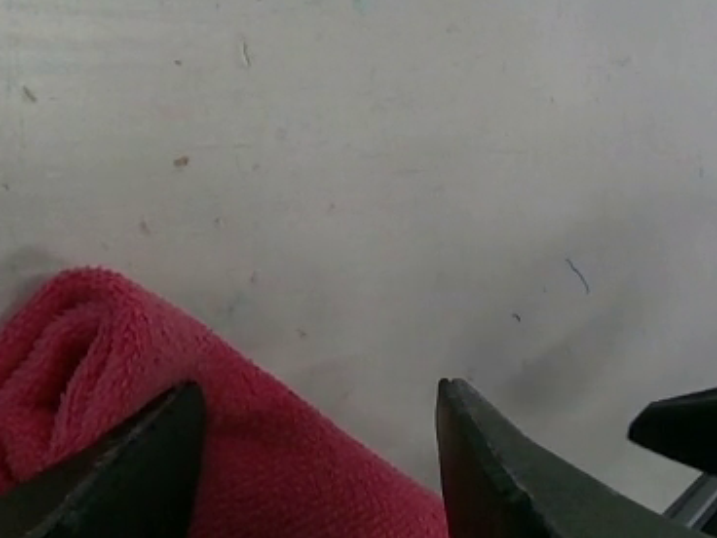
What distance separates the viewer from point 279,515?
148mm

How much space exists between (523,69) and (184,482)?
0.583ft

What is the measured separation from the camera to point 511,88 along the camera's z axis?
246 millimetres

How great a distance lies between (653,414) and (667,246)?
6.84 inches

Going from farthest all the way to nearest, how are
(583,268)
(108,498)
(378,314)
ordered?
(583,268)
(378,314)
(108,498)

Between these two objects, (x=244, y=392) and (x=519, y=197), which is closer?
(x=244, y=392)

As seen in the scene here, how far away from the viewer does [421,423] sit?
8.76 inches

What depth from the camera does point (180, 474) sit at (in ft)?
0.424

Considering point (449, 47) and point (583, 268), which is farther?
point (583, 268)

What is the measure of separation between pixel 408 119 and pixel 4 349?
12.2cm

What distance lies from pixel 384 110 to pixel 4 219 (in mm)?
104

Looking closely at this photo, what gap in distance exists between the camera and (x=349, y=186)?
0.634 feet

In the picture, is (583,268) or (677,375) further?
(677,375)

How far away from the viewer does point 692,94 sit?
361mm

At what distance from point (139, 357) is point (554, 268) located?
182 millimetres

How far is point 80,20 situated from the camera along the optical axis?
0.453 feet

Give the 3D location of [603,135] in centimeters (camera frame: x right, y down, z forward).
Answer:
(9.5, -5.2, 29.6)

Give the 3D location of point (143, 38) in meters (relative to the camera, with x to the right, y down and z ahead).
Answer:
(-0.042, -0.045, 0.148)

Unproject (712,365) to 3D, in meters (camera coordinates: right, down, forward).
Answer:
(0.192, 0.052, 0.410)

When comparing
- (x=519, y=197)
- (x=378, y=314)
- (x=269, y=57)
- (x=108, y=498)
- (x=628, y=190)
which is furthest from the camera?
(x=628, y=190)

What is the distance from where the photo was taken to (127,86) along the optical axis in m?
0.146

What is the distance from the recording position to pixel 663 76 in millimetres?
336

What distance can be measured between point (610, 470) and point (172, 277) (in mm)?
236
